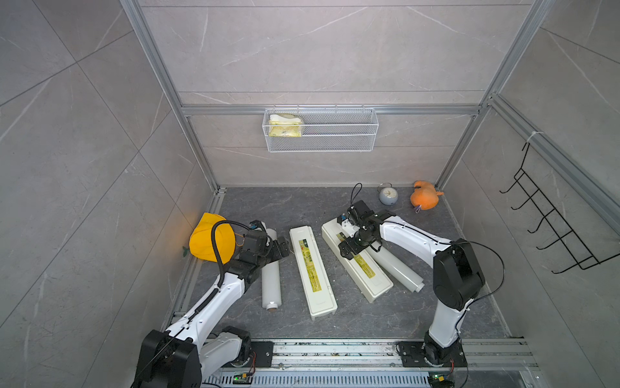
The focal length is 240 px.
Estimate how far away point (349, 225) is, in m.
0.839
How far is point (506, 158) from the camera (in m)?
0.857
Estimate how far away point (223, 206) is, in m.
1.172
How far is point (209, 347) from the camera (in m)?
0.547
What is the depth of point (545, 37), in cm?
70.2
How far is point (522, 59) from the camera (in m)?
0.778
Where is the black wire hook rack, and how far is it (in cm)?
(584, 259), 58.9 cm
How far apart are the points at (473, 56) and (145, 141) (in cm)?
113.9
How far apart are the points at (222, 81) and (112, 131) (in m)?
0.388
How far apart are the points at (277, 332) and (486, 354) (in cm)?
68.6
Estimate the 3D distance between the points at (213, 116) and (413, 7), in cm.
79.1
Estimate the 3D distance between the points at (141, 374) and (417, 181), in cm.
125.0
